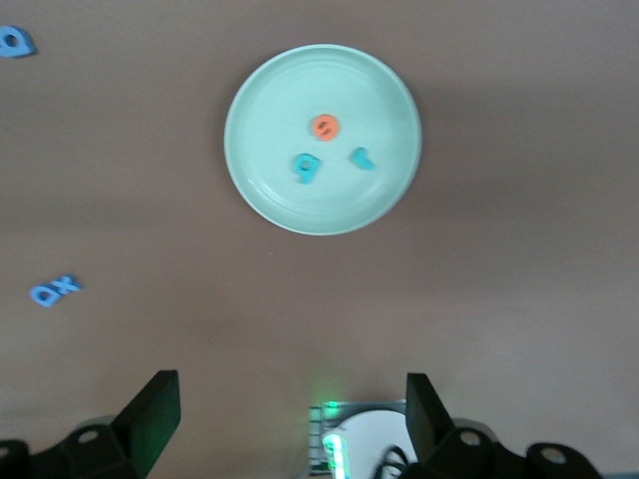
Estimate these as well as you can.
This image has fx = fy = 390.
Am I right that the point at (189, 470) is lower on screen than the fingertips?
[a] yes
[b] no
[a] yes
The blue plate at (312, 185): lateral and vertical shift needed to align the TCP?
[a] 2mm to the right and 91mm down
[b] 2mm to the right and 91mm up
[b] 2mm to the right and 91mm up
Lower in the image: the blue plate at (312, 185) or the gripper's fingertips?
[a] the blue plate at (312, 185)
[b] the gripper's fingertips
[b] the gripper's fingertips
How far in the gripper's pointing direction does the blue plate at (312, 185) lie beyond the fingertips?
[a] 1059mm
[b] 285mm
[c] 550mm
[b] 285mm
